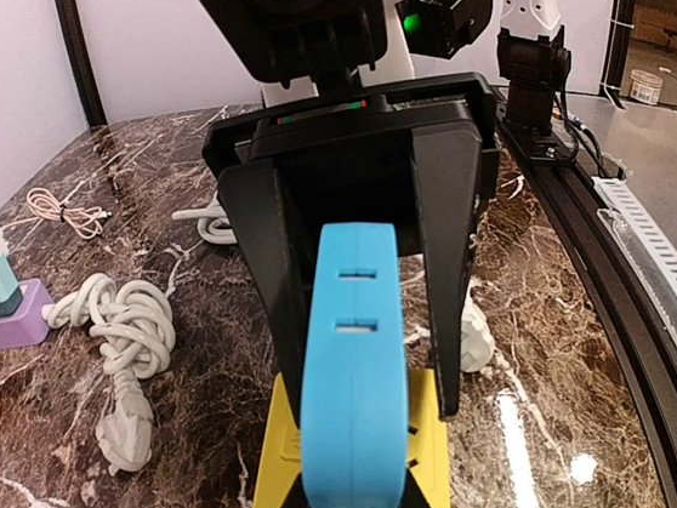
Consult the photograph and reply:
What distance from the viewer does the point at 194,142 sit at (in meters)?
0.545

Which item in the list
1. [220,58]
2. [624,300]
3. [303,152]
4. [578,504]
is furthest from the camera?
[220,58]

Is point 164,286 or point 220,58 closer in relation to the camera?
point 164,286

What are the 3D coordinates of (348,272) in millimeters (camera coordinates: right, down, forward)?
(2, 4, 81)

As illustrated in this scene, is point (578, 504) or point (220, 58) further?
point (220, 58)

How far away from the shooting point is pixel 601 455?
183 millimetres

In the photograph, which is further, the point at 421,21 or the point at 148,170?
the point at 148,170

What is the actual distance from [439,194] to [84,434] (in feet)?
0.829

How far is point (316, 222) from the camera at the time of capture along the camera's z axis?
0.148 metres

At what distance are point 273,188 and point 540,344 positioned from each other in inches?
8.50

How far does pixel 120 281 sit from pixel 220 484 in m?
0.207

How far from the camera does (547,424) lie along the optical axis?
8.06 inches

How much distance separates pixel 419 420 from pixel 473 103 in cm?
10.4

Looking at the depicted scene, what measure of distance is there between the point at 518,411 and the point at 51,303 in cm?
36.2

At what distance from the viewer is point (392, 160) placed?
126 mm

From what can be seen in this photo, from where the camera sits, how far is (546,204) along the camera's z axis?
1.235ft

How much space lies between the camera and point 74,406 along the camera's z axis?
0.752 ft

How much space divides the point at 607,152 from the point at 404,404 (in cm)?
55.1

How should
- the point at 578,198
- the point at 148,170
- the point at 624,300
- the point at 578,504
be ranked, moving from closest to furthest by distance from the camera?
1. the point at 578,504
2. the point at 624,300
3. the point at 578,198
4. the point at 148,170

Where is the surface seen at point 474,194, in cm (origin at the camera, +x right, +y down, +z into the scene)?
(3.7, -1.6, 10.7)

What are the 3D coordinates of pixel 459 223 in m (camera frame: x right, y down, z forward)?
(0.031, -0.008, 0.105)

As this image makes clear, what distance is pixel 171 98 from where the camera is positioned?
0.730 m

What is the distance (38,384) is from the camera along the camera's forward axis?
0.794 feet
